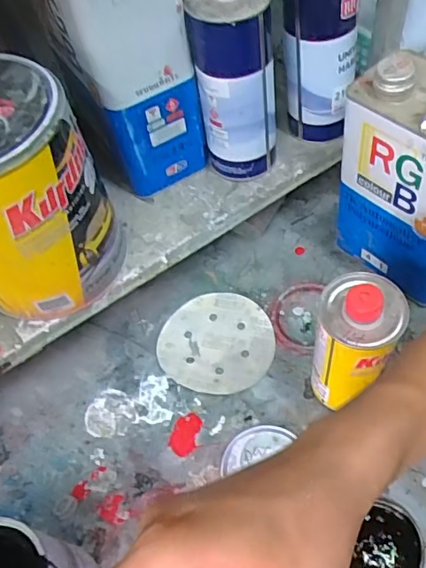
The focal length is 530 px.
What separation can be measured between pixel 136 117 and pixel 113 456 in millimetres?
371

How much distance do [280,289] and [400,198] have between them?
8.12 inches

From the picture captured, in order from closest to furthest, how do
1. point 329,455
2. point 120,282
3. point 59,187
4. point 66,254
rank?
point 329,455 < point 59,187 < point 66,254 < point 120,282

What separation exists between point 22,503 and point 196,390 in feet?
0.732

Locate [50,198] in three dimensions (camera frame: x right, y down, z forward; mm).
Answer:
(-135, -70, 473)

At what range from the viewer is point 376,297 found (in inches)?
18.79

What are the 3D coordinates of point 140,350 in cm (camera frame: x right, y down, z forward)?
(-9.1, 8.6, 68.3)

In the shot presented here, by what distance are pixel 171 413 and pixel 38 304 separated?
19.6 centimetres

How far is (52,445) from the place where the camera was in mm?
623

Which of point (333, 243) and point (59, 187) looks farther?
point (333, 243)

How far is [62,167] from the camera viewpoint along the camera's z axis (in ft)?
1.543

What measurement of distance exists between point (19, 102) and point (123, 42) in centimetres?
11.6

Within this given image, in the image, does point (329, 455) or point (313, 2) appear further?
point (313, 2)

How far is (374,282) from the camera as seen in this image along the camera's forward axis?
50.7 cm

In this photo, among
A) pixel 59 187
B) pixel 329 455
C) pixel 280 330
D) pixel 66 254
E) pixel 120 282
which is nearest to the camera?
pixel 329 455

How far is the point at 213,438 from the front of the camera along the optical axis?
598 mm

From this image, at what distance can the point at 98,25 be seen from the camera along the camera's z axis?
49.2cm

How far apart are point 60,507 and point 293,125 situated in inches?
20.58

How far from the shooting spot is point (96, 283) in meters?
0.567

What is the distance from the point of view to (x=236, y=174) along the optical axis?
2.127ft

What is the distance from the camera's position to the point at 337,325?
48.8cm

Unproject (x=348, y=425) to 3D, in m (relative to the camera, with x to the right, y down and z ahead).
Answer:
(0.064, 0.067, 0.239)

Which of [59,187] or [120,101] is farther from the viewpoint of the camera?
[120,101]
